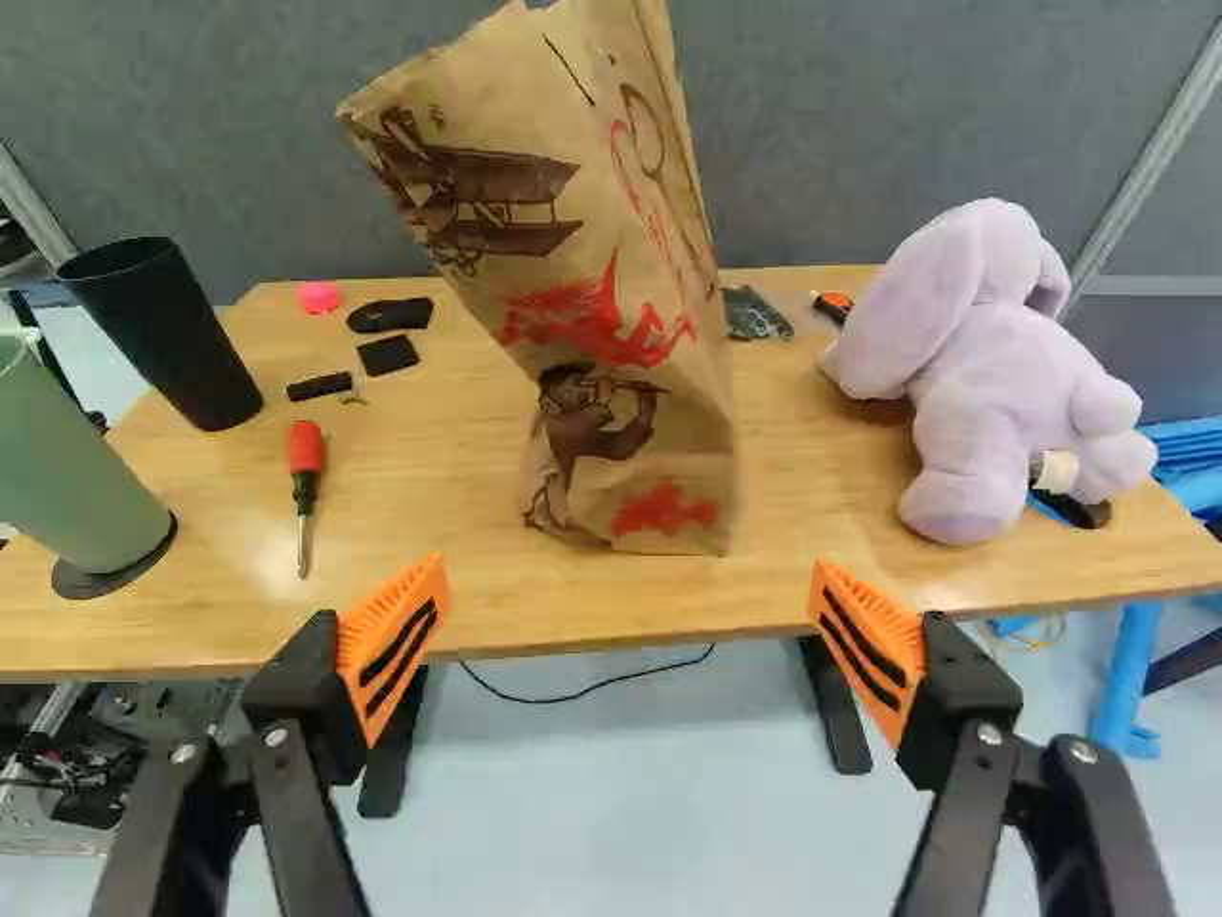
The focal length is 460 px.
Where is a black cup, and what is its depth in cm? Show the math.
Location: (138, 287)
Edges: (133, 360), (205, 300)
Span in pixels = sqrt((205 - 133)^2 + (360 - 300)^2) = 94 px
Physical span: about 8.1 cm
Depth = focal length * physical span / span in pixels = 460 * 8.1 / 94 = 39.6 cm
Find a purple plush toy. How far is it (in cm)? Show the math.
Location: (951, 329)
Edges: (906, 241), (1029, 474)
Span in pixels = sqrt((1029 - 906)^2 + (474 - 241)^2) = 263 px
Physical span: about 22.2 cm
Depth = focal length * physical span / span in pixels = 460 * 22.2 / 263 = 38.8 cm
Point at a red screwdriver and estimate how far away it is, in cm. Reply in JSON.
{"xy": [302, 438], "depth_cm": 42.7}
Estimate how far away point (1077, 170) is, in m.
0.74
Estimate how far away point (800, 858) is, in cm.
76.6
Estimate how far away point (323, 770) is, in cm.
10.6
